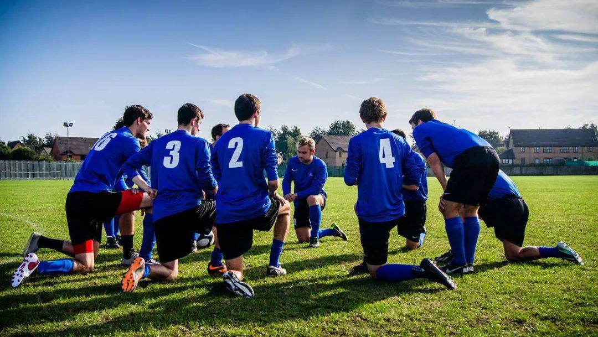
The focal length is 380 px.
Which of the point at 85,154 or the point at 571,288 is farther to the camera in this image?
the point at 85,154

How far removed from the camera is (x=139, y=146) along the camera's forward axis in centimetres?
530

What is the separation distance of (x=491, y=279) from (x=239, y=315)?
3.10 metres

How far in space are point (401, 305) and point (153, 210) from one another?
122 inches

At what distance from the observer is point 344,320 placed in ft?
11.5

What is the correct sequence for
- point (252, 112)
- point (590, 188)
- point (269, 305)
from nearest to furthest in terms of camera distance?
1. point (269, 305)
2. point (252, 112)
3. point (590, 188)

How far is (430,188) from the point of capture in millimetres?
26766

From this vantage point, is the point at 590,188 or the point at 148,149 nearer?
the point at 148,149

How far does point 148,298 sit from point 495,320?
351 cm

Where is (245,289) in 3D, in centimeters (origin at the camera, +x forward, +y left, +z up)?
(420, 58, -132)

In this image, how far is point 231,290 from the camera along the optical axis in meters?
4.21

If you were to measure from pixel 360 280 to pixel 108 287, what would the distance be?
3103mm

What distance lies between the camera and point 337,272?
5.33 metres

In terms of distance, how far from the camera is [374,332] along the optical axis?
3.20 meters

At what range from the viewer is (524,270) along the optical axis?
16.6 ft

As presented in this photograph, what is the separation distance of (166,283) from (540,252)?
5.08m

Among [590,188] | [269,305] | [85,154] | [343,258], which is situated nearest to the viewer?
[269,305]

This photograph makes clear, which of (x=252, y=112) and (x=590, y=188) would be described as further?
(x=590, y=188)

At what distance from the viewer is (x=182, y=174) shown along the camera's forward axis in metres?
4.73

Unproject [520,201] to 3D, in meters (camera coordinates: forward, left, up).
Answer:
(5.46, -3.14, -0.46)

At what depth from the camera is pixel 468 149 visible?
491 centimetres

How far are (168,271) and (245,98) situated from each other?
2.36m

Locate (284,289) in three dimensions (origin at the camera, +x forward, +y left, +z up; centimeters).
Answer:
(453, 17, -143)
